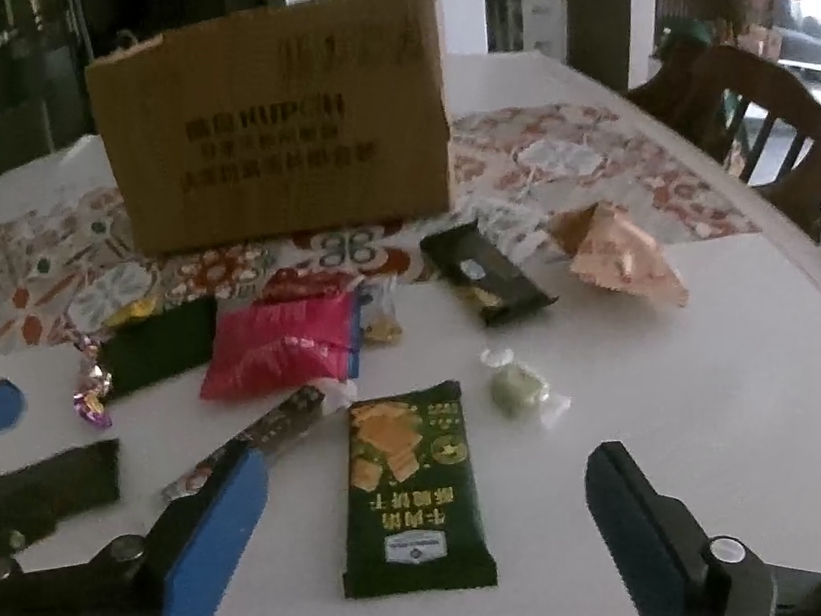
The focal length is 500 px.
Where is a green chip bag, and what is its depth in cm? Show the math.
Location: (412, 498)
Edges: (349, 494), (473, 483)
Span in the image = √((473 − 349)² + (494 − 483)²) = 124 px
Actual span ≈ 4.5 cm
Depth = focal length × actual span ÷ span in the image = 500 × 4.5 ÷ 124 = 18.1 cm
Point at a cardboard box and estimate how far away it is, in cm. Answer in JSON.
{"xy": [263, 123], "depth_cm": 27.9}
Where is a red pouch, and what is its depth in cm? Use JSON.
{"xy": [272, 347], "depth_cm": 21.8}
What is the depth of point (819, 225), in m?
0.41
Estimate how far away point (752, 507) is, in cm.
15.7
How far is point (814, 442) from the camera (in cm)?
17.2
